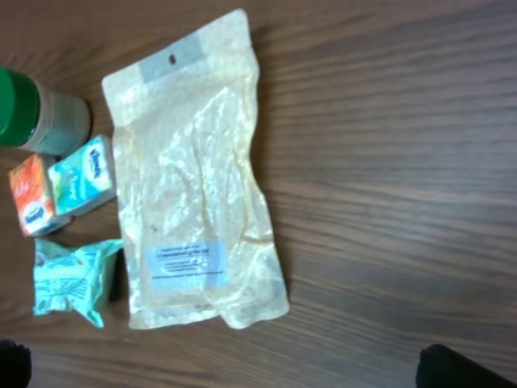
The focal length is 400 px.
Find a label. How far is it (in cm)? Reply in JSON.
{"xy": [187, 266], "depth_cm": 29.7}
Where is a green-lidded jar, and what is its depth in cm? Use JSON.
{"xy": [29, 117], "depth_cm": 33.4}
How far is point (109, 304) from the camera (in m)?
0.380
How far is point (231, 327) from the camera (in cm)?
31.5
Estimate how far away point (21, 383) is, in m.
0.092
